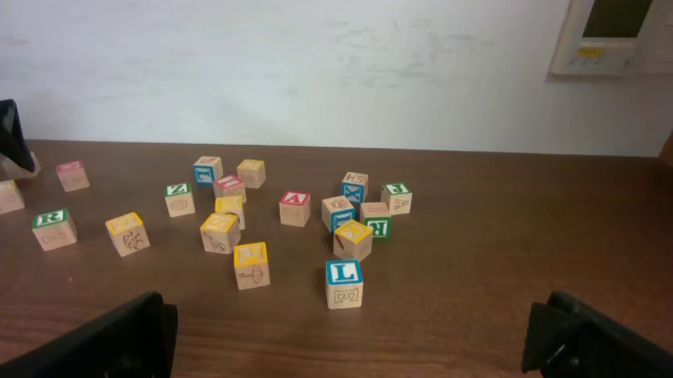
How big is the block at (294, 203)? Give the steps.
Actual size ≈ 4.3 cm
Endpoints: (294, 191), (294, 226)
Size in pixels = 226 - 191 = 35 px
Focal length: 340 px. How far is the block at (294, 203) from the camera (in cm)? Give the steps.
Distance = focal length · actual size / size in pixels = 340 · 4.3 / 35 = 41.8 cm
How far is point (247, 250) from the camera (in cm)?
32.9
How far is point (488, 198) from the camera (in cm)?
48.8
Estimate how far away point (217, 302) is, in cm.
31.3
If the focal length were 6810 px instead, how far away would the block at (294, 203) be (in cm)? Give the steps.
Distance = focal length · actual size / size in pixels = 6810 · 4.3 / 35 = 836.7 cm
